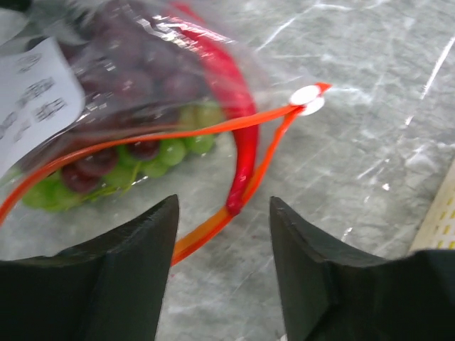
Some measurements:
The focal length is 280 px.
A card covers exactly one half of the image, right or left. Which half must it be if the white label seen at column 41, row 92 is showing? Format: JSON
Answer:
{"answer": "right"}
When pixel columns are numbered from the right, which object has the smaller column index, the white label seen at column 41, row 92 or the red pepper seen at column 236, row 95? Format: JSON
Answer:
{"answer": "the red pepper"}
